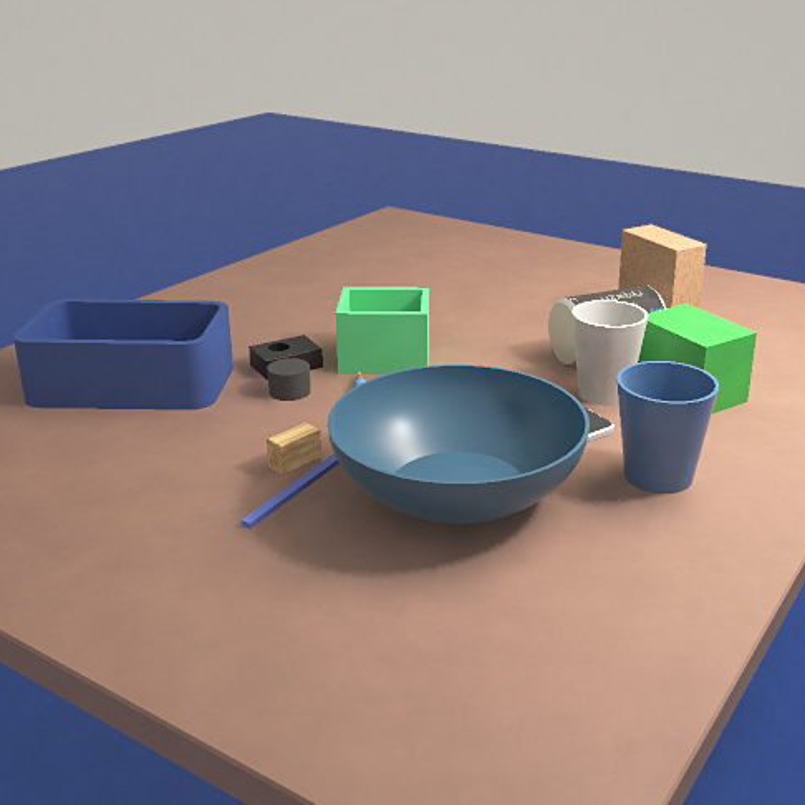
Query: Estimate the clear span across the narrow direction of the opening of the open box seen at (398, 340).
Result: 65 millimetres
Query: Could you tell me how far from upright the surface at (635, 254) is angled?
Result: 0 degrees
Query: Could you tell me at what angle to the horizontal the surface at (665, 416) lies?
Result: 82 degrees
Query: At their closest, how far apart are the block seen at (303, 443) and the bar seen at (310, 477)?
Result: 11 millimetres
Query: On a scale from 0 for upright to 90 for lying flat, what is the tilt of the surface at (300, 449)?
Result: 1 degree
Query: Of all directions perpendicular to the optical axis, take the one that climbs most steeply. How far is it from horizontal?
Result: 64 degrees
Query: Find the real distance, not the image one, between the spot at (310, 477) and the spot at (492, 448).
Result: 161 millimetres
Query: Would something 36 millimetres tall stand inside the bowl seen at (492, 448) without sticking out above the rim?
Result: Yep
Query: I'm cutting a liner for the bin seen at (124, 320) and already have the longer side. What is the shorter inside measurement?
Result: 100 millimetres
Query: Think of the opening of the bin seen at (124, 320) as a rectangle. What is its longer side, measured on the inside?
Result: 170 millimetres
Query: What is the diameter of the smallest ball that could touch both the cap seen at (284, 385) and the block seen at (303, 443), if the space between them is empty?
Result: 104 millimetres
